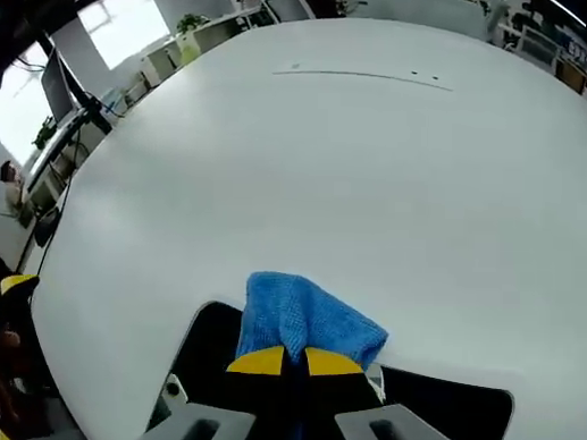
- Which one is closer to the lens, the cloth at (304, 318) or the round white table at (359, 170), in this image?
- The cloth
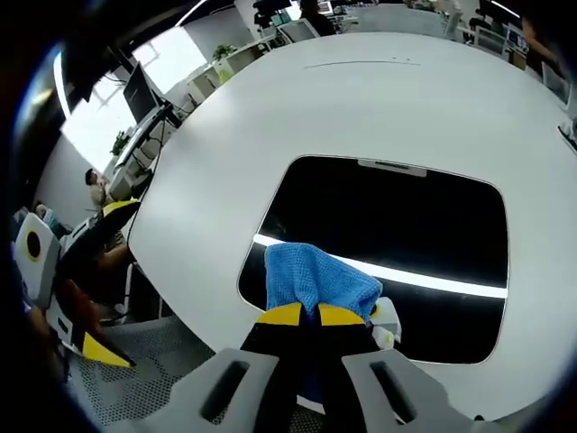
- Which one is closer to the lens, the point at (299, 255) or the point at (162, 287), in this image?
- The point at (299, 255)
